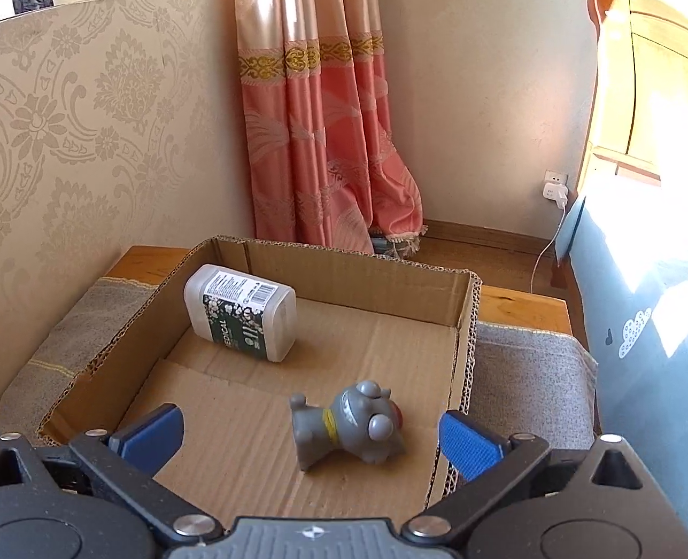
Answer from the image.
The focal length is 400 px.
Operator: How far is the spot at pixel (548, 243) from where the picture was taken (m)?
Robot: 1.367 m
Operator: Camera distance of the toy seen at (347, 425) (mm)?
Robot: 228 mm
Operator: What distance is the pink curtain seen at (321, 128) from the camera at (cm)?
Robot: 81.8 cm
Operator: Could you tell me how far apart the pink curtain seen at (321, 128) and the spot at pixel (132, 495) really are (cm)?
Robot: 84.5 cm
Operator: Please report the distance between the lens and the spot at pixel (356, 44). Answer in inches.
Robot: 33.8 in
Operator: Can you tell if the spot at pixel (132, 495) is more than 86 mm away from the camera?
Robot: no
